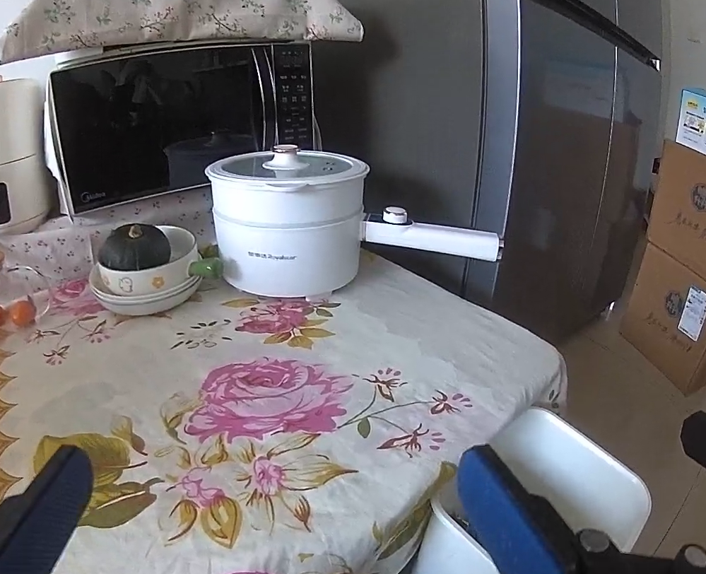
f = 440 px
What is the depth value of point (159,200)? Tell me briefly.

I'd say 687 millimetres.

Based on this photo, what's the distance between point (11,252) and point (138,386)? Tell me briefly.

I'd say 390 millimetres.

distance camera point (446,174)
Tell me briefly.

It's roughly 762 millimetres from the lens.

What is the true 3D distance from point (102,393) to point (444,172)? Tell me briefly.

The distance is about 653 millimetres.

Which would the camera see as farther away: point (138,386) or point (11,252)? Tell me briefly.

Point (11,252) is farther.

